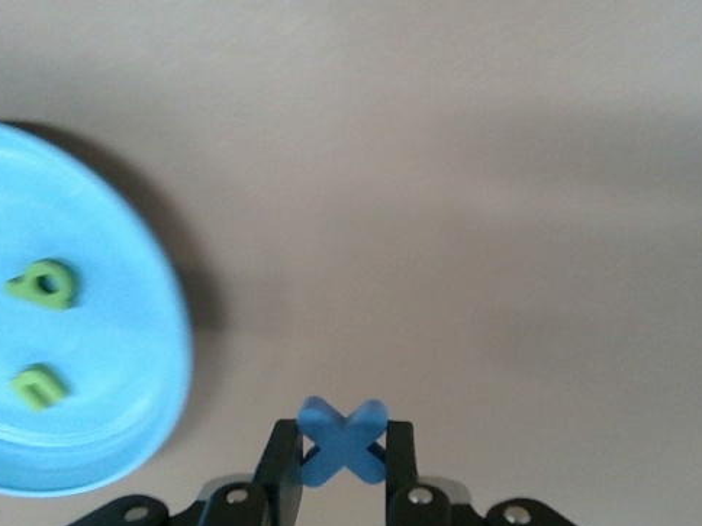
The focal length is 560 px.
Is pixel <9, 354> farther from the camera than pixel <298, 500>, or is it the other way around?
Pixel <9, 354>.
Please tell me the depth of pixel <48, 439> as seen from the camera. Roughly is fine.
Approx. 32 centimetres.
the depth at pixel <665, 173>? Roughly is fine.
Approx. 24 centimetres.
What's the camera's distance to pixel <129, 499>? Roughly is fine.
Approx. 11 centimetres.
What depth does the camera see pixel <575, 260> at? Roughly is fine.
Approx. 26 centimetres.
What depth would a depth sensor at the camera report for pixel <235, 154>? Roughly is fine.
Approx. 26 centimetres.
